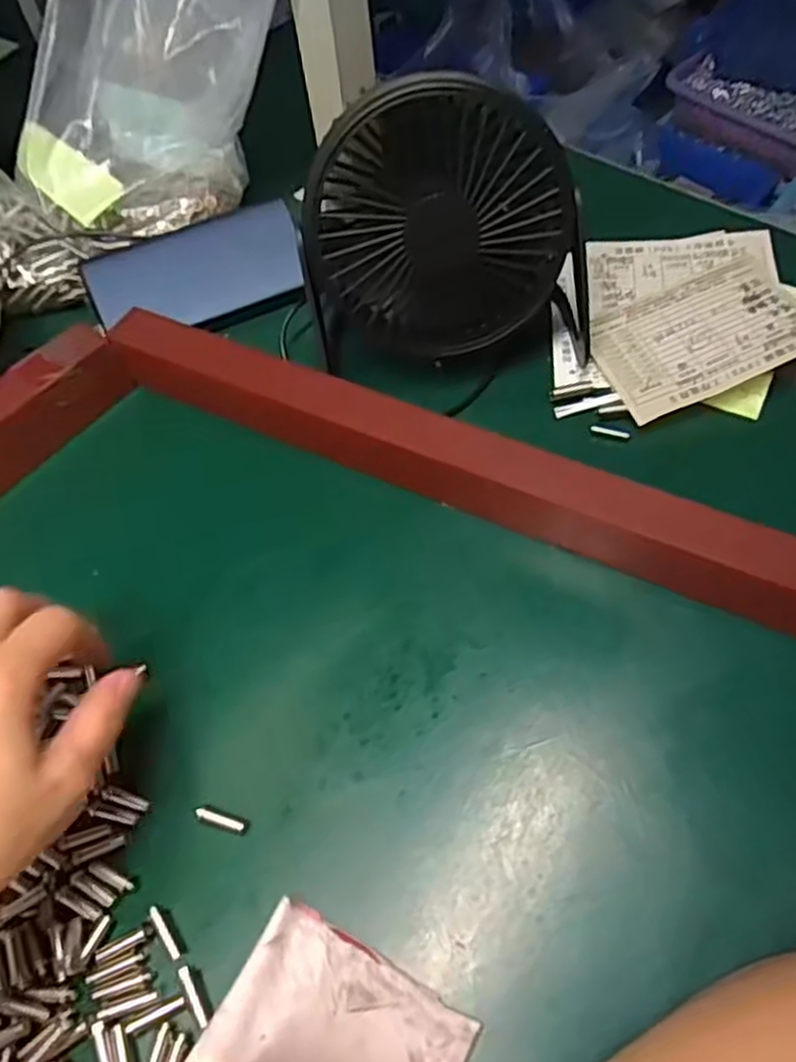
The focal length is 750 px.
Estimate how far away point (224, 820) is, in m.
0.30
